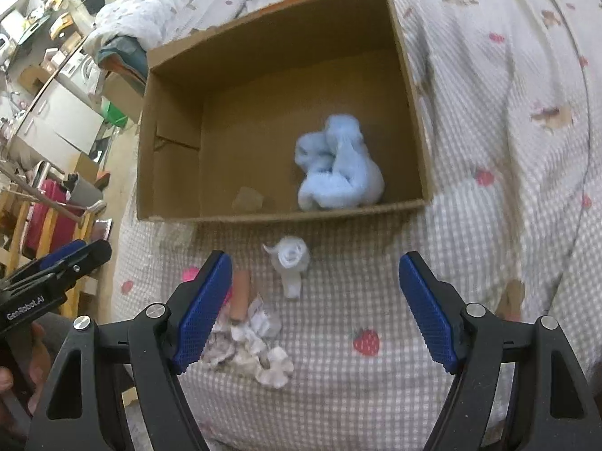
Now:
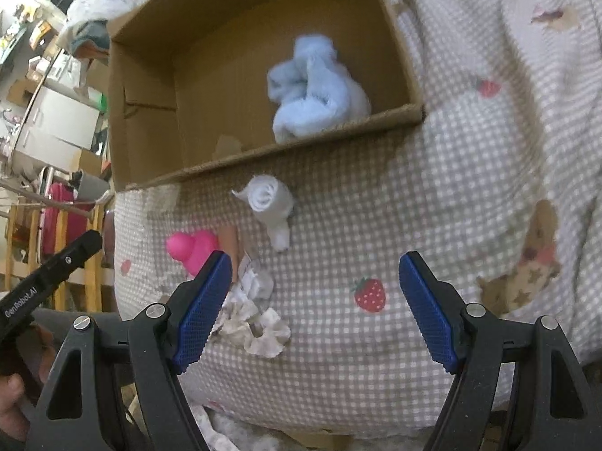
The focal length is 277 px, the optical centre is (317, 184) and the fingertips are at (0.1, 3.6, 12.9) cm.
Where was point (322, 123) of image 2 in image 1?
[344, 199]
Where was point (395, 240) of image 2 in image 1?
[391, 299]
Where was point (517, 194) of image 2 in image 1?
[495, 272]
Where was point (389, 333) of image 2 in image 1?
[380, 374]
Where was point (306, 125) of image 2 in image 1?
[331, 198]
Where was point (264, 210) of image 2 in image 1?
[290, 267]
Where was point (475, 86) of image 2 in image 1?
[474, 174]
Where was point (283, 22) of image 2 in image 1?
[315, 90]
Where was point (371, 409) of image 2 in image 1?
[359, 436]
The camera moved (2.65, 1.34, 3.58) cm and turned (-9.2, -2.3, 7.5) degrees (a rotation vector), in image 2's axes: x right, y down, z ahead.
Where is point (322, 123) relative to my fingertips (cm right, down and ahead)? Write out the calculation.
Match in image 1: (344, 199)
Lens distortion: small
Corrected for the turn = (344, 199) rotated by (9.2, 2.3, -7.5) degrees = (354, 150)
Shift in x = 354 - 322 = 32 px
Pixels from centre = 354 - 317 = 37 px
Depth = (focal length · move right - pixels from centre · move ahead) / shift = (277 · 2.65 - 37 · 3.58) / 32 = (734.05 - 132.46) / 32 = 601.59 / 32 = 18.8 cm
Right of the camera = (x - centre x) · depth / focal length = (322 - 317) · 18.8 / 277 = 0.3 cm
Down from the camera = (y - centre y) · depth / focal length = (123 - 184) · 18.8 / 277 = -4.1 cm
From the fingertips = (right, down, depth) - fingertips = (0.3, -4.1, 18.8) - (0.1, 3.6, 12.9) = (0.2, -7.7, 5.9) cm
Between the fingers? no
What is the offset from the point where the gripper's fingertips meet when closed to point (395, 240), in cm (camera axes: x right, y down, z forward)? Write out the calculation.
Match in image 1: (391, 299)
Lens distortion: too large to triangulate
Depth ≈ 17.7 cm
Right of the camera ≈ 5.2 cm
Down from the camera ≈ 3.7 cm
From the fingertips = (right, down, depth) - fingertips = (5.2, 3.7, 17.7) - (0.1, 3.6, 12.9) = (5.1, 0.1, 4.8) cm
Between the fingers? no
